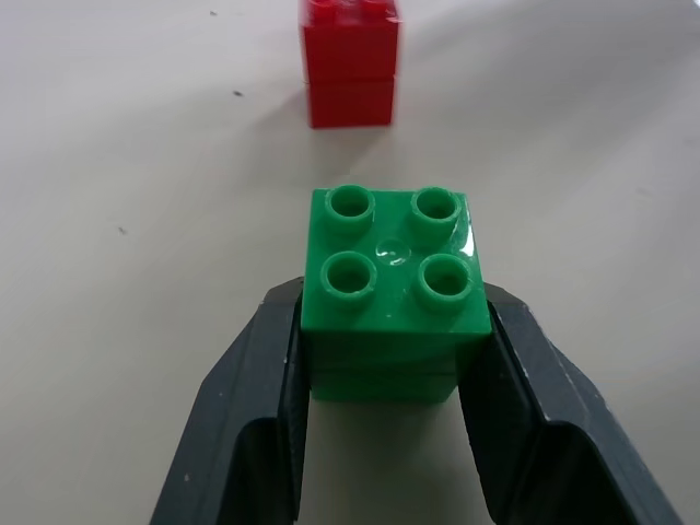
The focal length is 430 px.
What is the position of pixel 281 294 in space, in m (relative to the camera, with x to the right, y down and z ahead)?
(-0.012, 0.005, 0.078)

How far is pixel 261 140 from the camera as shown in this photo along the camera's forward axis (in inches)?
6.70

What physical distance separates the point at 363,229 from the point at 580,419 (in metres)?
0.045

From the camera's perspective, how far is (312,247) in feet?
0.261

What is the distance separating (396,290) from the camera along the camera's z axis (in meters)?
0.073

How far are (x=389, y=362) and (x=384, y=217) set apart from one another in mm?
27

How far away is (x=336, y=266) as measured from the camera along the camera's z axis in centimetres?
7.3

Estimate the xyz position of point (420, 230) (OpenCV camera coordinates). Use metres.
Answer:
(0.013, -0.006, 0.078)

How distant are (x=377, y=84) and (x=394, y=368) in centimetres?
11.4

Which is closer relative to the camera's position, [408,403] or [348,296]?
[348,296]

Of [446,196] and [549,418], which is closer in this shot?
[549,418]

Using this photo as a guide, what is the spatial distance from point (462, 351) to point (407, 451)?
0.093ft

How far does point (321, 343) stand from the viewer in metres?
0.073

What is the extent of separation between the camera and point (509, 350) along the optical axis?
66 mm

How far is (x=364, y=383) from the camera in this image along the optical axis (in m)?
0.085

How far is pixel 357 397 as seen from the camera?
0.303 ft

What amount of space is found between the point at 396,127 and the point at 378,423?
0.385 feet

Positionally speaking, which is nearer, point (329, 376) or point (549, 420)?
point (549, 420)

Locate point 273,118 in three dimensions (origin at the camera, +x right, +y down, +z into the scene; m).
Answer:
(-0.031, -0.060, 0.178)

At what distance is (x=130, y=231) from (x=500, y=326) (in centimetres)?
12.3

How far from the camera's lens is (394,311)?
0.071 meters
